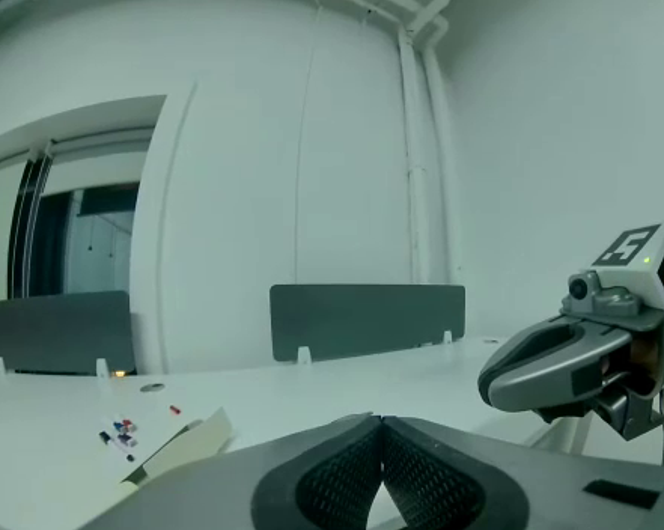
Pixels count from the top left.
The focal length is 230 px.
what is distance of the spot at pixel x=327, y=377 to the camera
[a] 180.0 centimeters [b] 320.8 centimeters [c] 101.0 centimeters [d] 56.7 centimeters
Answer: d
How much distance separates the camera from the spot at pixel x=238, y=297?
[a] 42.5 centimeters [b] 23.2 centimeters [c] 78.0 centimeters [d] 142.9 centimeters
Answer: c
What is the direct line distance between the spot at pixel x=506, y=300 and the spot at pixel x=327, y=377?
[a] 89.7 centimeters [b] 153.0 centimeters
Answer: a
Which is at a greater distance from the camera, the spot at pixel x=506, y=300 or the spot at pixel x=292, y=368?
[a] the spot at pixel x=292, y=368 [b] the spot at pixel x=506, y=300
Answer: b
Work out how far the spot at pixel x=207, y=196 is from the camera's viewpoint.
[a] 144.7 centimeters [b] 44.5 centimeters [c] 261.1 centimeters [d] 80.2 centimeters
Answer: d
